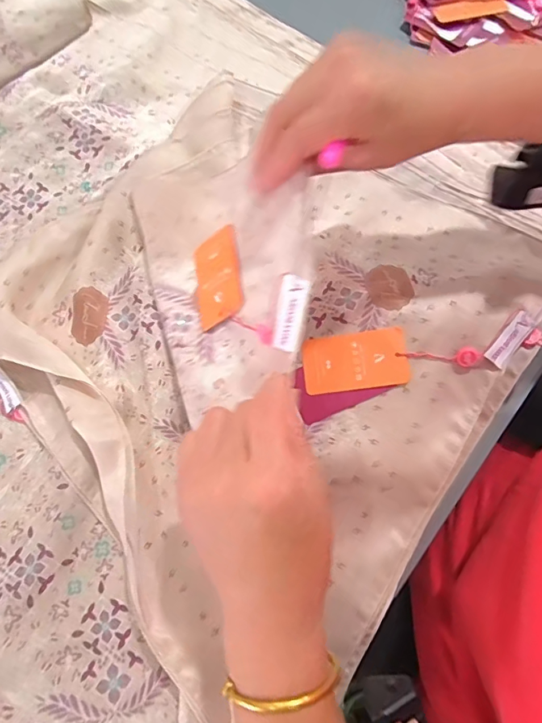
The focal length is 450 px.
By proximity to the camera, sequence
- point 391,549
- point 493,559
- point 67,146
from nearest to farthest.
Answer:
point 493,559
point 391,549
point 67,146

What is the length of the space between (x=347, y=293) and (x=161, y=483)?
0.692ft

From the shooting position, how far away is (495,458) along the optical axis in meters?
0.400

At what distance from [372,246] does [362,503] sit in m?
0.210

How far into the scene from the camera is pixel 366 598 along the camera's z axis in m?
0.321

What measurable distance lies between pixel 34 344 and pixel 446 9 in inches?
21.50

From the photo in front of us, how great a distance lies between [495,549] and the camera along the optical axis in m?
0.306

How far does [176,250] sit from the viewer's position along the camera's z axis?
1.256ft

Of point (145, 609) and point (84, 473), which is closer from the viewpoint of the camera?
point (145, 609)

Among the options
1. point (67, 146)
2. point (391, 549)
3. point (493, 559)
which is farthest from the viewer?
point (67, 146)

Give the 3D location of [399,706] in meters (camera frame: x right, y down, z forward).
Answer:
(0.068, 0.183, 0.240)

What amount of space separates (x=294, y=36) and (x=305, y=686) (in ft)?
1.941

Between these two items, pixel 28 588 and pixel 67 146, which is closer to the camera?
pixel 28 588

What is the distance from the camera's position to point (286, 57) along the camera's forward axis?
0.491 m

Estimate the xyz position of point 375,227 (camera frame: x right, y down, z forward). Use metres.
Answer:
(0.090, -0.115, 0.390)

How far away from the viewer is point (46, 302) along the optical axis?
397 mm

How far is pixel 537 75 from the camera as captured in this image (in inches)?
10.48

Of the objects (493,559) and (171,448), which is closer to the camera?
(493,559)

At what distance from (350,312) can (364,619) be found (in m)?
0.225

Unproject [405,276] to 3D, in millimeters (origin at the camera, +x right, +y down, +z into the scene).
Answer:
(110, -69, 370)

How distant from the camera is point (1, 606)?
0.319 meters

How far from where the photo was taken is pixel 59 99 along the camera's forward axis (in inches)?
17.92

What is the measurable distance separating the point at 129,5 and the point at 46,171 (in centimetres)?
22.1
